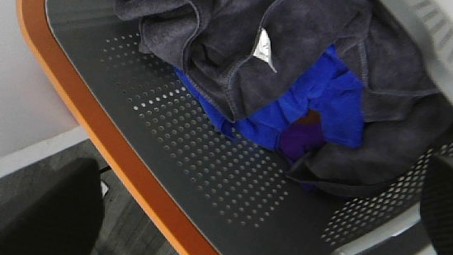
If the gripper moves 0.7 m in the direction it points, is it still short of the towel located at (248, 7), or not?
Nope.
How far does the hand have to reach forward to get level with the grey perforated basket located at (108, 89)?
About 0.279 m.
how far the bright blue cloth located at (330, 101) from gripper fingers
About 0.281 m.
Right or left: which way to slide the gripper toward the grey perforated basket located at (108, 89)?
Left.
